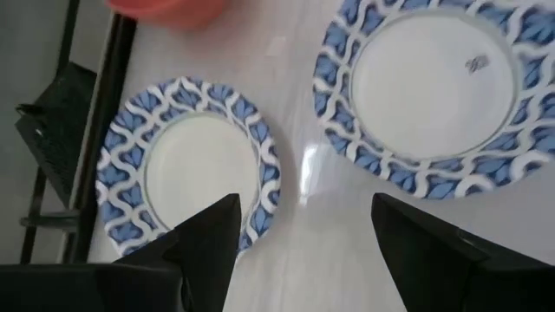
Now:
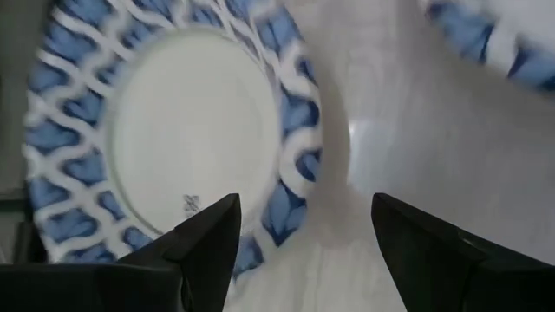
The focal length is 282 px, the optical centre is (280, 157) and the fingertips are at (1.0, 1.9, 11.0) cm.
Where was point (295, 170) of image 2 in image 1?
[267, 200]
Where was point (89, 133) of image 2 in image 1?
[134, 173]
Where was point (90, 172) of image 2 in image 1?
[134, 198]
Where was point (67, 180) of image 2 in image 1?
[121, 203]
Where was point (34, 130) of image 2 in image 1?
[102, 172]
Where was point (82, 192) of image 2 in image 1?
[131, 211]
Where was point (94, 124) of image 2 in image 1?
[137, 167]
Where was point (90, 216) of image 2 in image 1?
[137, 226]
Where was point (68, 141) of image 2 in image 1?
[121, 178]
